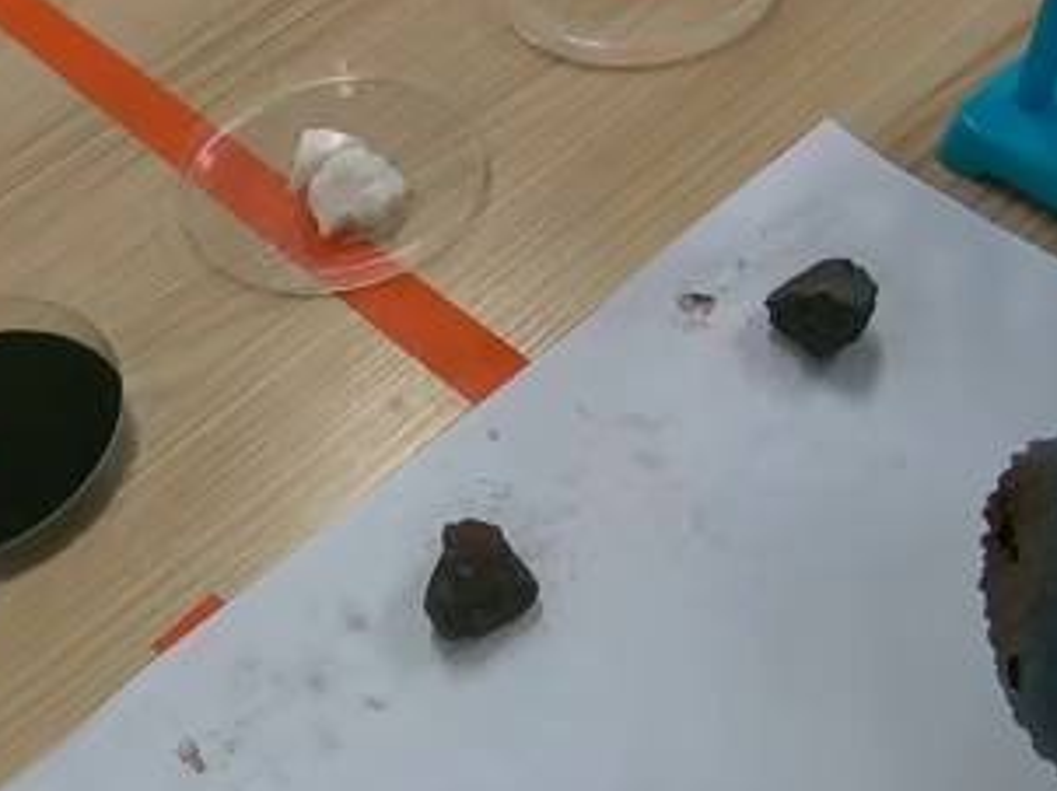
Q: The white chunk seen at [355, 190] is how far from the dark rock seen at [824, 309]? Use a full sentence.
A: The distance from the dark rock seen at [824, 309] to the white chunk seen at [355, 190] is 0.133 m.
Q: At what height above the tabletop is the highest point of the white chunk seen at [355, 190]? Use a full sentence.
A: Measured up from the tabletop, the highest point of the white chunk seen at [355, 190] is at 0.015 m.
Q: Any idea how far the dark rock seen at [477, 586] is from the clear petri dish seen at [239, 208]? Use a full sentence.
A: Taking depth into account, the dark rock seen at [477, 586] and the clear petri dish seen at [239, 208] are 0.162 m apart.
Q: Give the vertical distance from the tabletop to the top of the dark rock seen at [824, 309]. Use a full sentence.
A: Measured up from the tabletop, the highest point of the dark rock seen at [824, 309] is at 0.019 m.
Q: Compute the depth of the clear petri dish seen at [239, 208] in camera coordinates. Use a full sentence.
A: The camera sees the clear petri dish seen at [239, 208] at a depth of 0.412 m.
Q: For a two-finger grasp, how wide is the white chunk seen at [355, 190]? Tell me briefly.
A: The white chunk seen at [355, 190] is roughly 0.027 m across.
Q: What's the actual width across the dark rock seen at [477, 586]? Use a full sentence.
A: For the dark rock seen at [477, 586], the width is 0.024 m.
